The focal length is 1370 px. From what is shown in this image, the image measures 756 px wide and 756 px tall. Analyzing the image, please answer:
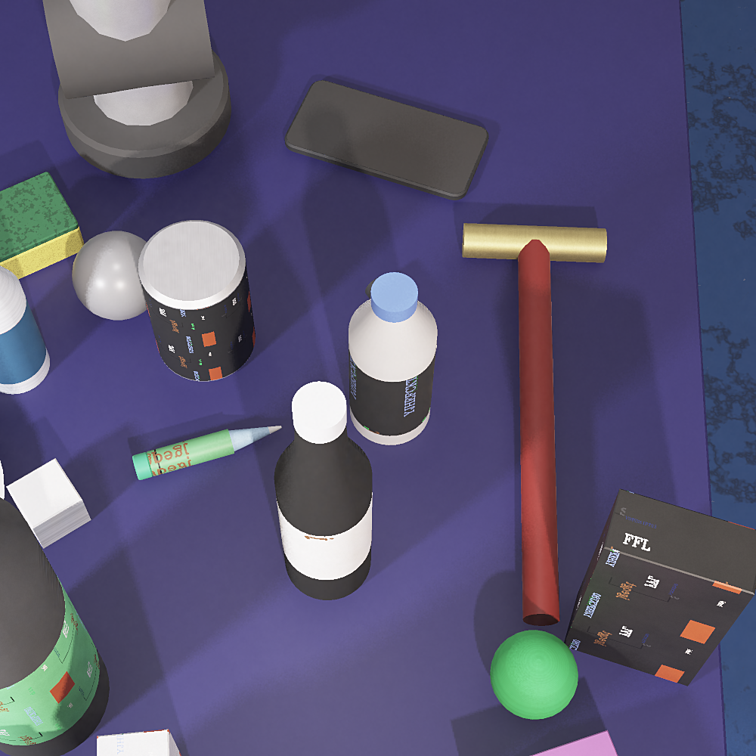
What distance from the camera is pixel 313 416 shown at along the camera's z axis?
750mm

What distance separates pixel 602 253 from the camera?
3.473 ft

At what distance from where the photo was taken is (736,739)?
172.0cm

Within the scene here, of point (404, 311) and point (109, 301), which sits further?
point (109, 301)

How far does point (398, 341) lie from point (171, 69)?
0.991 ft

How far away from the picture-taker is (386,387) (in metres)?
0.922

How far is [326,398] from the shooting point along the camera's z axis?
29.74 inches

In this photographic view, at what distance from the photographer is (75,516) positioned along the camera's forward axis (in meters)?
0.949

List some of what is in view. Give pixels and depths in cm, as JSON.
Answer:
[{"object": "hammer", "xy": [537, 389], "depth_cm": 99.3}, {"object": "bottle", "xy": [391, 362], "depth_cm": 89.7}]

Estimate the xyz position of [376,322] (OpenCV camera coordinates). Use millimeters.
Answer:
(-1, -36, 886)

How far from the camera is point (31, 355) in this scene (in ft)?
3.241

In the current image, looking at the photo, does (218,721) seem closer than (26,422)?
Yes

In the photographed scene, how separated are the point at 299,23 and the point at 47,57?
0.719 ft

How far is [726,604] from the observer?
0.781 meters

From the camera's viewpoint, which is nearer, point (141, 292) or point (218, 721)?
point (218, 721)

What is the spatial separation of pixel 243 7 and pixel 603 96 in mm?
325

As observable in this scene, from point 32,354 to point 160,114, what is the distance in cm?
23.1

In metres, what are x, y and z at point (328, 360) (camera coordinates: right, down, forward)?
(-0.037, -0.013, 1.033)
